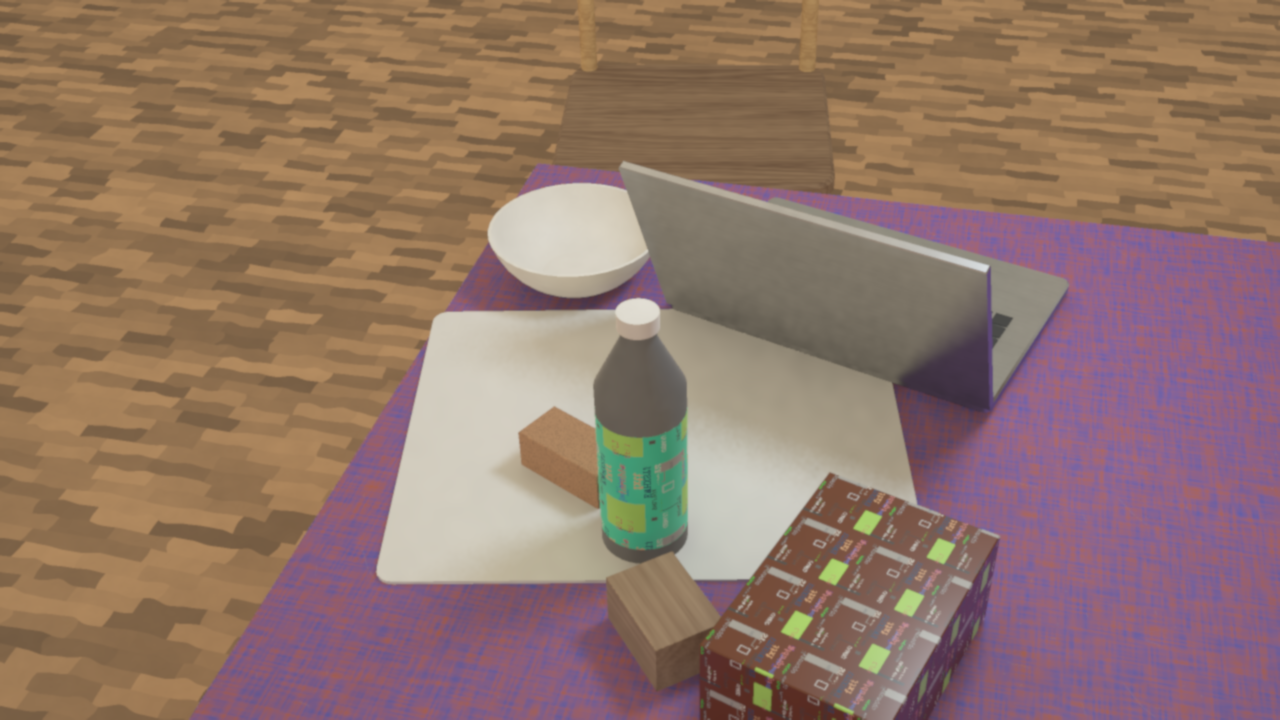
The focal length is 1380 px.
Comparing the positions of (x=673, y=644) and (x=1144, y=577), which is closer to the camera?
(x=673, y=644)

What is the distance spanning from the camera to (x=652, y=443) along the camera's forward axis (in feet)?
3.16

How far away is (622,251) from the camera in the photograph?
4.468 feet

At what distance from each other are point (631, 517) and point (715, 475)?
0.12 meters

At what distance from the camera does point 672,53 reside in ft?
11.52

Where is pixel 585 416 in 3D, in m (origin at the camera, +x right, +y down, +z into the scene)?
(-0.046, 0.048, 1.173)

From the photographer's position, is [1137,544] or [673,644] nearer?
[673,644]

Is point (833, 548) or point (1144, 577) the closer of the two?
point (833, 548)

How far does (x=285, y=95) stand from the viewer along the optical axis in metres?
3.38

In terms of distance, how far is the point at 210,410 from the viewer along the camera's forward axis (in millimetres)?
2417

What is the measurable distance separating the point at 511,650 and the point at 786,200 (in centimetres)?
62.8

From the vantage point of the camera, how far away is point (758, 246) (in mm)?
1123

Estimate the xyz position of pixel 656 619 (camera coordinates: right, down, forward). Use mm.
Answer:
(11, 177, 938)

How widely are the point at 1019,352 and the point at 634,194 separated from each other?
1.203 ft

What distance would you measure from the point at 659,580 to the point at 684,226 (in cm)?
32.8

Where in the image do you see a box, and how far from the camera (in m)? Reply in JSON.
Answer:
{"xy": [563, 453], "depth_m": 1.081}

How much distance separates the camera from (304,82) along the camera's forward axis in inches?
135.15

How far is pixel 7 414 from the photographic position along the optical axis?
2.42 meters

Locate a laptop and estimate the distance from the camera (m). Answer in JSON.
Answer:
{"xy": [843, 288], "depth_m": 1.110}
